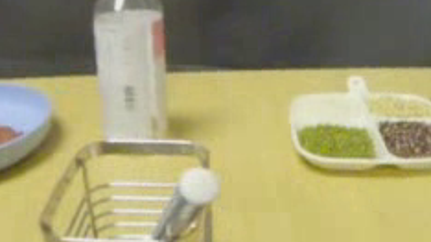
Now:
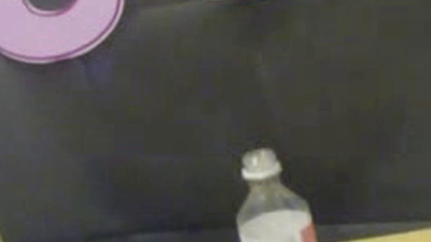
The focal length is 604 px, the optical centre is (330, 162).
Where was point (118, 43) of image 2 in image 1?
out of view
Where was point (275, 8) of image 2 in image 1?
out of view
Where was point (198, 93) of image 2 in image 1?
out of view
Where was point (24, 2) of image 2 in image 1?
out of view
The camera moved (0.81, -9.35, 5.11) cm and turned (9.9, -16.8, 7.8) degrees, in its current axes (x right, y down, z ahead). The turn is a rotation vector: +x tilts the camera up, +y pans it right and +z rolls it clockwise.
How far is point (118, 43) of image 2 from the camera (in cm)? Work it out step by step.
Same point in image 1: out of view, so can't triangulate
Depth ≈ 80.2 cm
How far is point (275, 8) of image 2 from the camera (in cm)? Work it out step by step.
Same point in image 1: out of view, so can't triangulate
Depth ≈ 77.4 cm
